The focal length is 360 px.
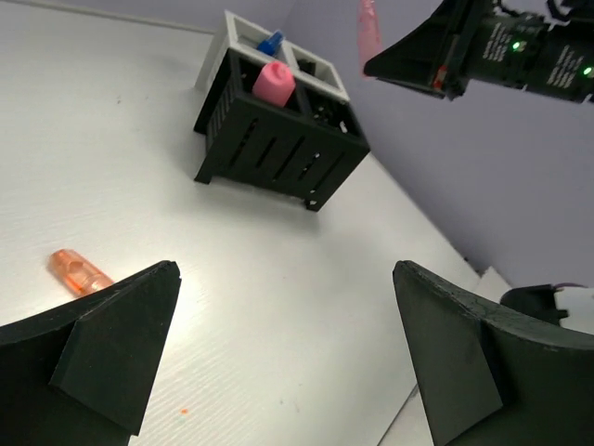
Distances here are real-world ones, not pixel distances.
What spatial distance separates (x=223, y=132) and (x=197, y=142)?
0.11 m

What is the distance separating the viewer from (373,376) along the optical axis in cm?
41.0

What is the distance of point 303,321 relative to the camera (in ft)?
1.33

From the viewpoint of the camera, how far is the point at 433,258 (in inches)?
25.34

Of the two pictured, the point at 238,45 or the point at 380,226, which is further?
the point at 380,226

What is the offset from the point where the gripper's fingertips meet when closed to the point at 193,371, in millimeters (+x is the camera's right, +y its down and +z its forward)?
(-86, 107, 162)

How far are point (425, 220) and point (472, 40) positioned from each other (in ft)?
1.43

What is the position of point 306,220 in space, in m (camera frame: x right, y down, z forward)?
(0.010, -0.011, 0.519)

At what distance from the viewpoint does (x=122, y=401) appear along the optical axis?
105mm

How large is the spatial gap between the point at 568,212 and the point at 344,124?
450mm

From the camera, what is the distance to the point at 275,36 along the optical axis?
515 millimetres

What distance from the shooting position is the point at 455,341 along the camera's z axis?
94 mm

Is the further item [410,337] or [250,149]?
[250,149]

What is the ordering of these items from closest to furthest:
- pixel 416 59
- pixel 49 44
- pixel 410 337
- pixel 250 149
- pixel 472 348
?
1. pixel 472 348
2. pixel 410 337
3. pixel 416 59
4. pixel 250 149
5. pixel 49 44

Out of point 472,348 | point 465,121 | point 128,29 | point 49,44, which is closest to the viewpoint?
point 472,348

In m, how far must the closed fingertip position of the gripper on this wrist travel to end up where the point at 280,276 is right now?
0.28

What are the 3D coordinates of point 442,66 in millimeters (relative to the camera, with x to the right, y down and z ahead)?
(134, -151, 337)

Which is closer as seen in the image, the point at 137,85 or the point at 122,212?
the point at 122,212

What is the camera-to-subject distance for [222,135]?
403mm

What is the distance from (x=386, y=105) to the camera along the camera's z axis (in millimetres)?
795

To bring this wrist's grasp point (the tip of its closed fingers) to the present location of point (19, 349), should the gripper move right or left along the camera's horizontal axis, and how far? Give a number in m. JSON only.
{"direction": "left", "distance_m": 0.047}

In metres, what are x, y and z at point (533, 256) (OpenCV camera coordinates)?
(0.450, 0.055, 0.693)

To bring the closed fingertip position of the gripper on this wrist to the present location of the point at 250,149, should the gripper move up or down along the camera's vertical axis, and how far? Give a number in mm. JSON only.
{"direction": "up", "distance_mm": 109}

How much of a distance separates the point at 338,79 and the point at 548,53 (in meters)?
0.31

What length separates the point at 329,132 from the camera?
43.1 centimetres

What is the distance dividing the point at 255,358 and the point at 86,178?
0.25 meters

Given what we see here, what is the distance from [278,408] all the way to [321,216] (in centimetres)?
28.6
